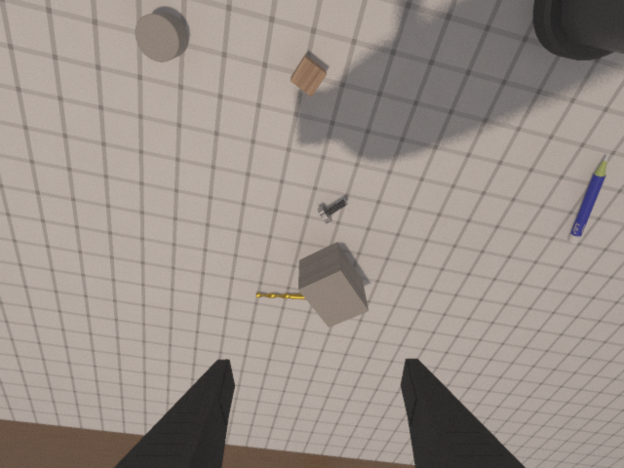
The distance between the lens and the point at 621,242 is 0.420 meters.
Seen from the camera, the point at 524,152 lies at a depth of 0.361 meters.
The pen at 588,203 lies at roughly 0.381 meters from the camera.
